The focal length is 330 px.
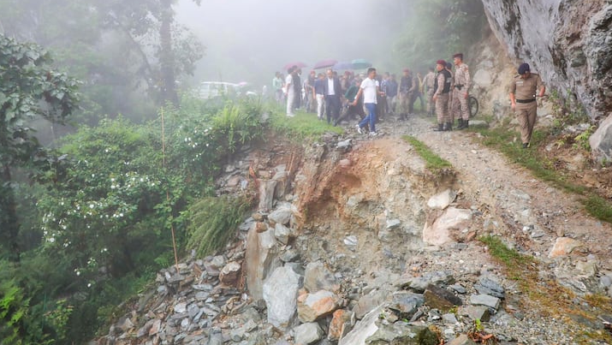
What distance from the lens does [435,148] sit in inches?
319

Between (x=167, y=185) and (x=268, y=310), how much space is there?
514 centimetres

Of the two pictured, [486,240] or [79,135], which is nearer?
[486,240]

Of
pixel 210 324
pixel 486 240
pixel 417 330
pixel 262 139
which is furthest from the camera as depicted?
pixel 262 139

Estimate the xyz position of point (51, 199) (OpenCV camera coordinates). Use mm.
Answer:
(-6618, 714, 8811)

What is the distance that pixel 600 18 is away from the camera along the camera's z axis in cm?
509

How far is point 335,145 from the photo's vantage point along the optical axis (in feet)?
30.0

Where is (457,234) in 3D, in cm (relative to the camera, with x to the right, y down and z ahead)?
(253, 104, 552)

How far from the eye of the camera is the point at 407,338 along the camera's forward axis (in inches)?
117

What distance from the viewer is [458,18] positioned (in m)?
12.7

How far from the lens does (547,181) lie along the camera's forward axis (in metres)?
5.80

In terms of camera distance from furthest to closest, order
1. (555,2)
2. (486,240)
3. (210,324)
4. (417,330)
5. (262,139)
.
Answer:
(262,139) → (210,324) → (555,2) → (486,240) → (417,330)

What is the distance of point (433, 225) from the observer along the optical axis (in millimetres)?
6070

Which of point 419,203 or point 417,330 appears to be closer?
point 417,330

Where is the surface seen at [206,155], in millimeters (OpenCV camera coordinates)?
(-3111, -536, 10518)

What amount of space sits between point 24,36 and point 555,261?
23.9 metres

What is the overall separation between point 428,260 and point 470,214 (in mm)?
1312

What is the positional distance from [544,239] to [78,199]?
10.5 m

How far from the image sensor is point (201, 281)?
28.7 ft

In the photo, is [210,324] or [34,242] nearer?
[210,324]

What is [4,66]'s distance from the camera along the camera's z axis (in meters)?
7.30

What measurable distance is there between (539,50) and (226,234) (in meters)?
9.00

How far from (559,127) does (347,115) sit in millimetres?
5891
